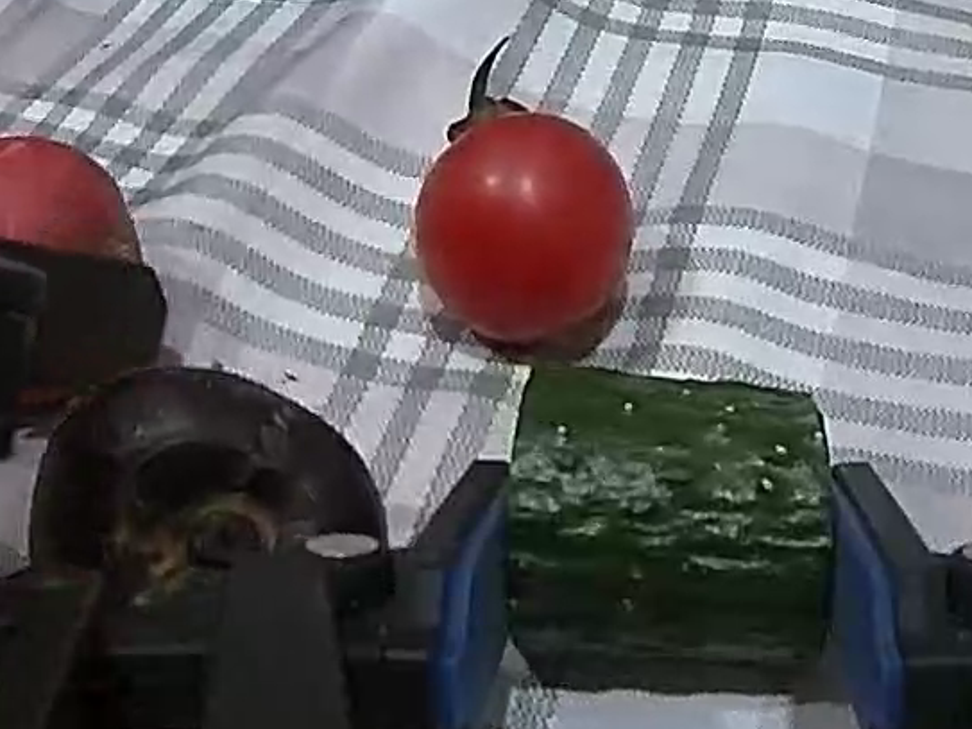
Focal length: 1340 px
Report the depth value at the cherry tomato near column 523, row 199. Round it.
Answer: Approximately 8 inches
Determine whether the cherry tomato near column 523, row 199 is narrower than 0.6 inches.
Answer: Nope
